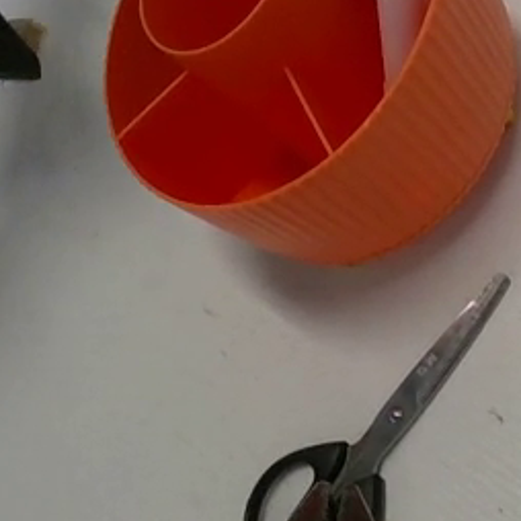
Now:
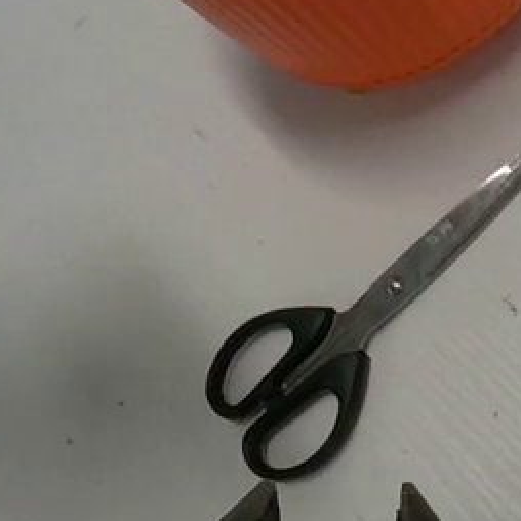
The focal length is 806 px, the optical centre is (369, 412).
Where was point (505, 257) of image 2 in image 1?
[485, 376]
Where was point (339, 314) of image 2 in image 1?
[352, 446]
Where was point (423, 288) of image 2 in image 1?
[420, 412]
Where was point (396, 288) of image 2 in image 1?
[398, 416]
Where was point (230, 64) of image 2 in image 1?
[229, 252]
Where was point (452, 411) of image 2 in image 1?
[462, 513]
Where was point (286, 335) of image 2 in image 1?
[307, 471]
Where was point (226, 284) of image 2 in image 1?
[249, 435]
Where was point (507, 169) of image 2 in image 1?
[474, 304]
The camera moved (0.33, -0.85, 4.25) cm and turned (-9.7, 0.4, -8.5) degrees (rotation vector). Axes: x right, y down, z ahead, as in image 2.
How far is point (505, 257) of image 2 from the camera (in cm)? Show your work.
In image 1: (485, 376)
Lens distortion: small
Corrected for the turn = (485, 376) rotated by (9.7, -0.4, 8.5) degrees = (496, 255)
Parallax in x = 496 − 505 = -9 px, too small to triangulate
Depth by eye ≈ 27.2 cm
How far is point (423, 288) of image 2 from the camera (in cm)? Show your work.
In image 1: (420, 412)
Lens distortion: small
Corrected for the turn = (420, 412) rotated by (9.7, -0.4, 8.5) degrees = (425, 282)
Parallax in y = 282 − 288 = -6 px, too small to triangulate
Depth by eye ≈ 28.4 cm
